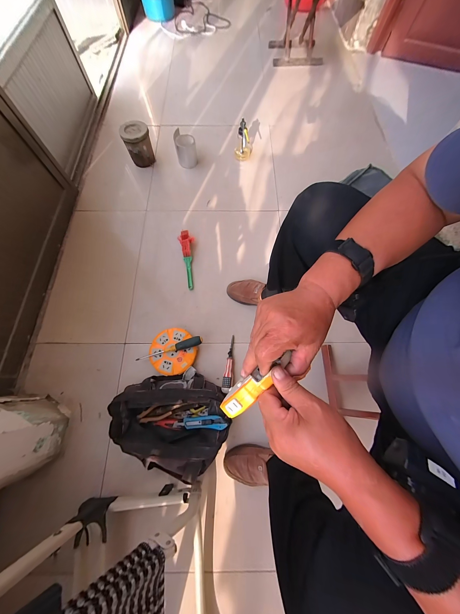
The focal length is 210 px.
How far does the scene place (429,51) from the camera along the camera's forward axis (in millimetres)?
1227

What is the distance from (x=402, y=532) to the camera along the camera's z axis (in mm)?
170

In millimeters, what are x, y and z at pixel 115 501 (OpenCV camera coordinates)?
(-301, 513, 548)

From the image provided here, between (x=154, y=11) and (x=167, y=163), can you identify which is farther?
(x=154, y=11)

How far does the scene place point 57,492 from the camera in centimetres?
57.6

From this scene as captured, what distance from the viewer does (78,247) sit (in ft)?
2.909

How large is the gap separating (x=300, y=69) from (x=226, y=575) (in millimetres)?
2172

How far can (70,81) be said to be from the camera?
39.40 inches

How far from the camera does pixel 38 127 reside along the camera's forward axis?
83.8cm

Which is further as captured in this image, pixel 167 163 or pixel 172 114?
pixel 172 114

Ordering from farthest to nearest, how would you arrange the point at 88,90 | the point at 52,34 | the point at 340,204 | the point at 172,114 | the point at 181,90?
the point at 172,114 → the point at 181,90 → the point at 88,90 → the point at 52,34 → the point at 340,204

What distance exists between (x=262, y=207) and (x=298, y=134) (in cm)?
52.1

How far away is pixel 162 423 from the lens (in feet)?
2.055

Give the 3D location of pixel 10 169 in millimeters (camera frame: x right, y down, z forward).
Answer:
(-704, -442, 666)

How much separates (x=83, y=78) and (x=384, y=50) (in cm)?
179.6

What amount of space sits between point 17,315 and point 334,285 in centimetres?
91.6

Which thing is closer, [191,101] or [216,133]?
[216,133]

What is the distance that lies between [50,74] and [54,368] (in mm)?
1213

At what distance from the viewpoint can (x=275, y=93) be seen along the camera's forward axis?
1098 millimetres

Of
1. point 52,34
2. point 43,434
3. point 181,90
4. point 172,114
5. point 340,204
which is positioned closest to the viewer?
point 340,204

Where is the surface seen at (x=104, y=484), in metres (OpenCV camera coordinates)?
(-0.354, 0.501, 0.588)

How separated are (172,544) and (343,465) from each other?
1.371 feet

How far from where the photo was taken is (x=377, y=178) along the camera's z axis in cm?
88.8
